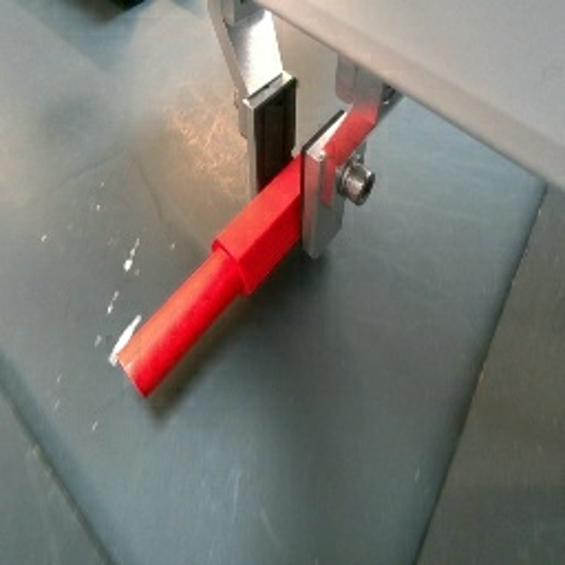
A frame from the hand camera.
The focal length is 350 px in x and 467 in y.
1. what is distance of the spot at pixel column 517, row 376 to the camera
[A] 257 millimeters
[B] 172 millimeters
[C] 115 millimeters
C
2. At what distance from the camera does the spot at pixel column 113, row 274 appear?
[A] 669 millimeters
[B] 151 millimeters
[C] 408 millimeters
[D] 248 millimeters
B
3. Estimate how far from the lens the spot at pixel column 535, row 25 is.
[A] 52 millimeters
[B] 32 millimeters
A
